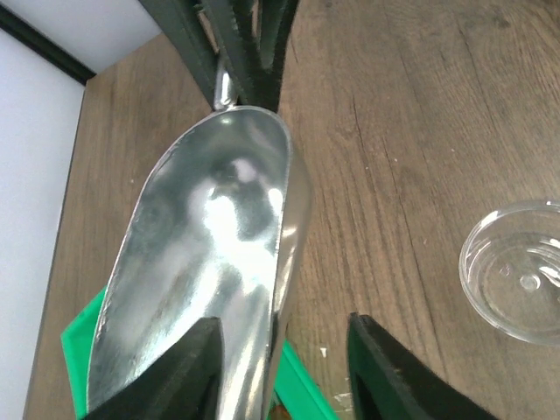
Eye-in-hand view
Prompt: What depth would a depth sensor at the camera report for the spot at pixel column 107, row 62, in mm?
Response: 731mm.

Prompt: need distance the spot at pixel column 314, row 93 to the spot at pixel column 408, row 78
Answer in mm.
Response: 105mm.

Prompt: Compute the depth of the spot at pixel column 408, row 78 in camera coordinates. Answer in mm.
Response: 346mm.

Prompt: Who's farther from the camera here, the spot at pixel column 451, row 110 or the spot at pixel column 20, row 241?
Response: The spot at pixel column 20, row 241.

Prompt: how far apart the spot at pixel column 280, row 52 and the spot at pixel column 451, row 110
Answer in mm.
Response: 243mm.

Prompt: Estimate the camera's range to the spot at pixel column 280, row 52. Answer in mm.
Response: 130mm.

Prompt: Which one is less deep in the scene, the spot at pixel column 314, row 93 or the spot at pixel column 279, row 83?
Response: The spot at pixel column 279, row 83.

